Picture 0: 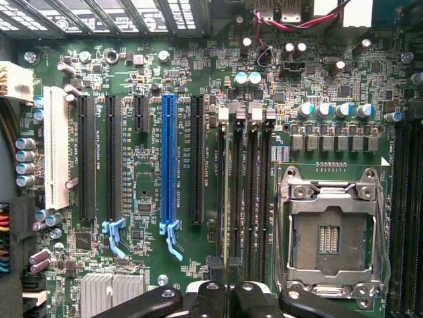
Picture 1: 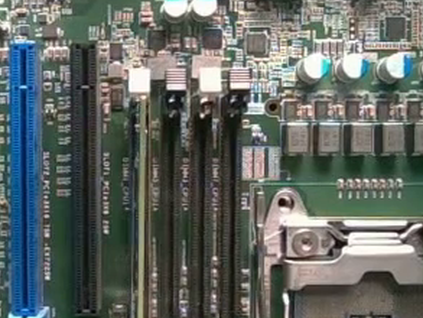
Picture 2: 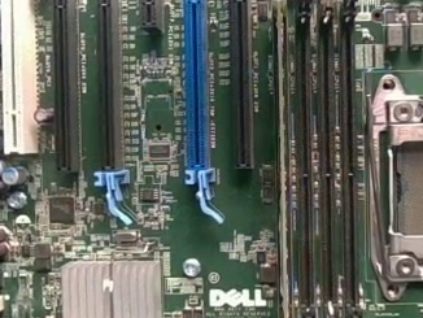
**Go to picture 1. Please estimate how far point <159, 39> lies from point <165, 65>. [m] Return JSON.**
{"estimate_m": 0.011}

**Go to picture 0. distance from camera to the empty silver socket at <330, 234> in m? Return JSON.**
{"estimate_m": 0.191}

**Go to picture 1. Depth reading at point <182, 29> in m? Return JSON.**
{"estimate_m": 0.199}

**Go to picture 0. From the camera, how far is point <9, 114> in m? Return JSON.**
{"estimate_m": 0.193}

